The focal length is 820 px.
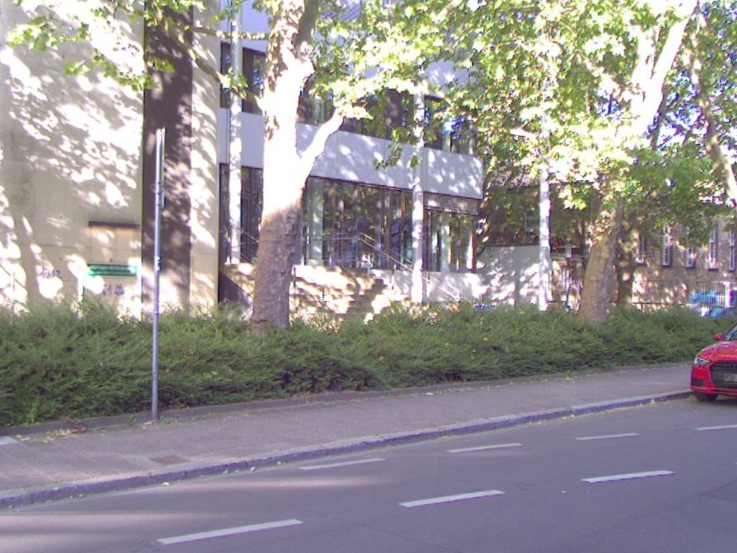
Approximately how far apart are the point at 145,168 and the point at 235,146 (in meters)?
3.57

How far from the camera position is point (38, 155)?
16.3 m

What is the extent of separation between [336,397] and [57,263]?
8349 millimetres

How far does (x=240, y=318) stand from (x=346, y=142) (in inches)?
723

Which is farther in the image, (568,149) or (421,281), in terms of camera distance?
(421,281)

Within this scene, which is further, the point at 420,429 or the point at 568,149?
the point at 568,149

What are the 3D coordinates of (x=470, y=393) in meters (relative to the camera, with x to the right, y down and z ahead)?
(1.49, 1.69, 12.47)

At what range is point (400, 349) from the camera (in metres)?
12.8

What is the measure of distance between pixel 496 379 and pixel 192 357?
5.91 meters

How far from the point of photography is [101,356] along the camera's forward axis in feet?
30.2

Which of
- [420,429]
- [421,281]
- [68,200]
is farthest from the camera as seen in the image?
[421,281]

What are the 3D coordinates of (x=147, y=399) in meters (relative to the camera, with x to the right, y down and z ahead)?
(-2.56, 1.37, 9.20)

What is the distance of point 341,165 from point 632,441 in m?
21.3

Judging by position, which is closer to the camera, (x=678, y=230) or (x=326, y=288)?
(x=326, y=288)

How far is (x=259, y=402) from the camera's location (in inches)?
404

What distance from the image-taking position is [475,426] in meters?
10.2

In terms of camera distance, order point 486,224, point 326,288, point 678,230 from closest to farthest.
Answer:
point 326,288 < point 486,224 < point 678,230

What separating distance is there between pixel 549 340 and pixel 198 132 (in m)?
9.32

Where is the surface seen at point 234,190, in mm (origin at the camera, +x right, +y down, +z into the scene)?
(-3523, -2182, 21223)

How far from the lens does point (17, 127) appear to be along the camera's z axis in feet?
52.4

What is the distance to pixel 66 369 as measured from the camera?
8893 mm

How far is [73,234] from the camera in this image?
16.8m

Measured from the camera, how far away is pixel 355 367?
38.5 ft
